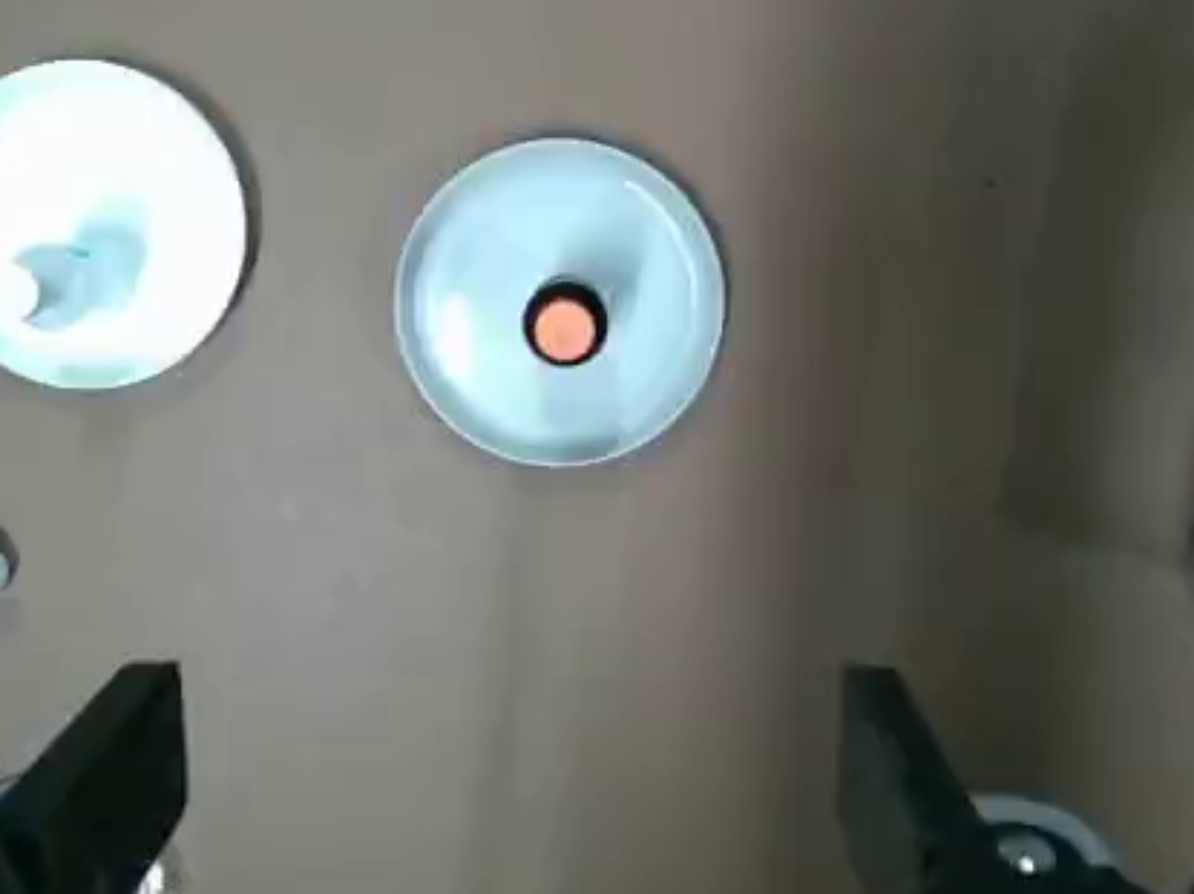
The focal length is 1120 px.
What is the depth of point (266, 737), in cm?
66.9
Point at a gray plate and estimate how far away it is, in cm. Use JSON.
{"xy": [631, 409], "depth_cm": 64.2}
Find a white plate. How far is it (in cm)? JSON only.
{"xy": [174, 179], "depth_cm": 62.6}
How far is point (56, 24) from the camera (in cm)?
63.2
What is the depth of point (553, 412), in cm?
64.5
